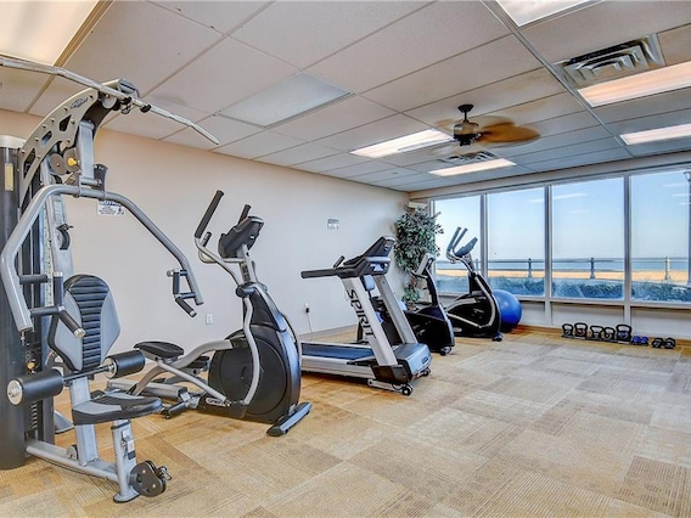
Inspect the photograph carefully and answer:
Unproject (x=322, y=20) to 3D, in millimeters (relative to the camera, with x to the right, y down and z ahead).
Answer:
(-133, -1382, 2322)

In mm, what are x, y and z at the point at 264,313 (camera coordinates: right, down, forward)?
(-623, 414, 3059)

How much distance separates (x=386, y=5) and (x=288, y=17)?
55cm

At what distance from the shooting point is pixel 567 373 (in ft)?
14.2

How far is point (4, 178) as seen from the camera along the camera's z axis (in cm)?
236

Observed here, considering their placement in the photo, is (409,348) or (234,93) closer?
(234,93)

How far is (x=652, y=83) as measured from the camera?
3.42 m

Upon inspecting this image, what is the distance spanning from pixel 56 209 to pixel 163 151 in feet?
8.40

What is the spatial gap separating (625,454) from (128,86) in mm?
3506

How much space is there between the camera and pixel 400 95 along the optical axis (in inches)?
136

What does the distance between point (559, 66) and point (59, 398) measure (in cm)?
499

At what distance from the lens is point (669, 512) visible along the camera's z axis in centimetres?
197

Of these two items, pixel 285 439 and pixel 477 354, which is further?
pixel 477 354

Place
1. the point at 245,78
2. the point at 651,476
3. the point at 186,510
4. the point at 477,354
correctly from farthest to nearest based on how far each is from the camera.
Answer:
the point at 477,354 > the point at 245,78 > the point at 651,476 > the point at 186,510

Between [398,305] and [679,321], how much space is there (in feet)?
14.0

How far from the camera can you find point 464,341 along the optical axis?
606 centimetres

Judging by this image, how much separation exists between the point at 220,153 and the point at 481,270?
5.19 meters

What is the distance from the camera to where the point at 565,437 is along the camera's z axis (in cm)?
279

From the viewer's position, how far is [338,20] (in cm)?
233

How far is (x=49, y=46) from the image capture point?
2.51 m

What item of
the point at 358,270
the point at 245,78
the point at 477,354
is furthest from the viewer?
the point at 477,354

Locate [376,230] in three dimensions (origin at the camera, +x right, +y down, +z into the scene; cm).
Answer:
(57, -53, 754)
